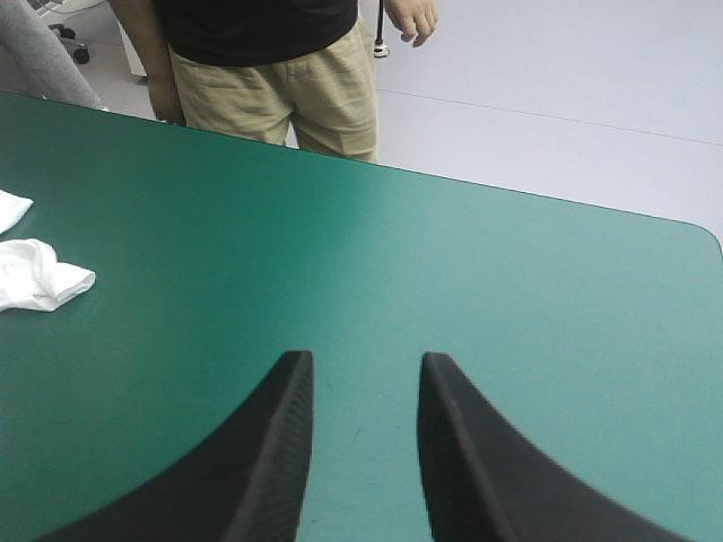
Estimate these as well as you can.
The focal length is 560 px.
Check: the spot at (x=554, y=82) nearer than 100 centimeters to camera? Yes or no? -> No
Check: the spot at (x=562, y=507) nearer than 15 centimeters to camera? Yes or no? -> Yes
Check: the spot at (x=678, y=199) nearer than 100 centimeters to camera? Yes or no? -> No
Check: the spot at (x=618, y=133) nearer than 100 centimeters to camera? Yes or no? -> No
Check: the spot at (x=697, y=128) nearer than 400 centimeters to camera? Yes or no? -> Yes
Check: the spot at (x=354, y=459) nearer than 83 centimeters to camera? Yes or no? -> Yes
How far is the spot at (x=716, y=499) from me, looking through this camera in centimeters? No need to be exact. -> 47
